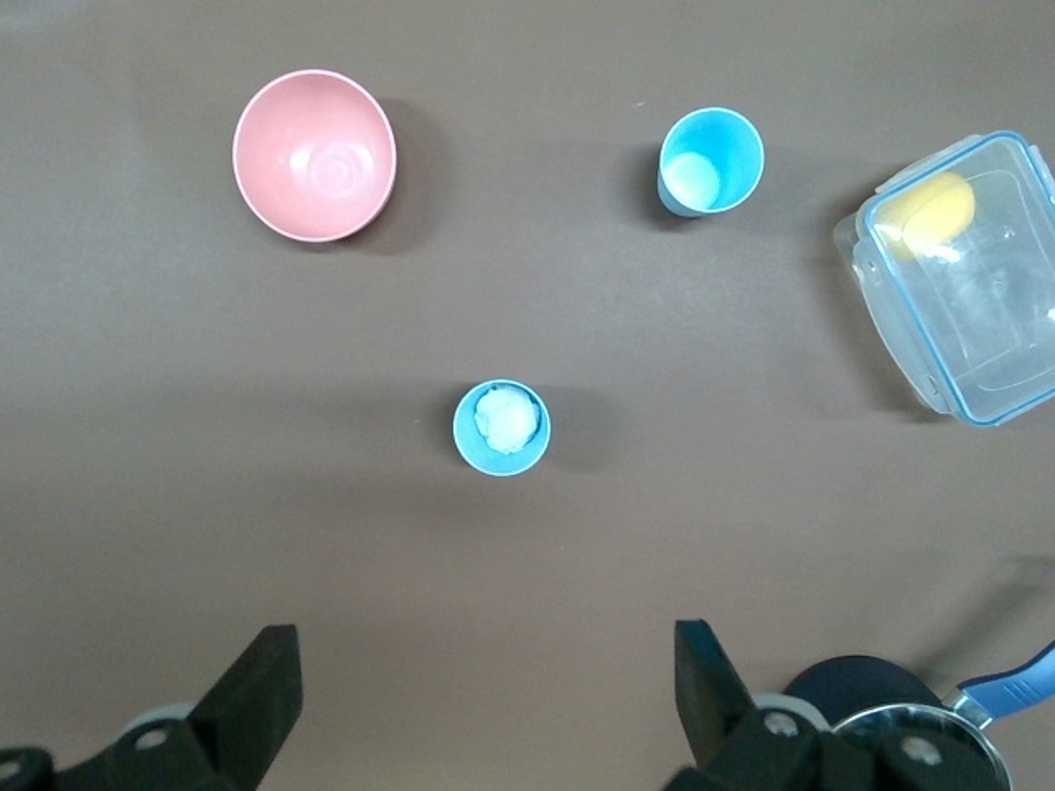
Does hugging the left side of the frame give less or more clearance from the blue cup at pixel column 712, row 155 than hugging the right side?

More

Would turning the camera to the right make the blue cup at pixel column 712, row 155 drift toward the edge of the frame?

No

For the quickest grab of the bowl at pixel column 314, row 155, should the gripper parked at the left or right edge of the picture be used?

Left

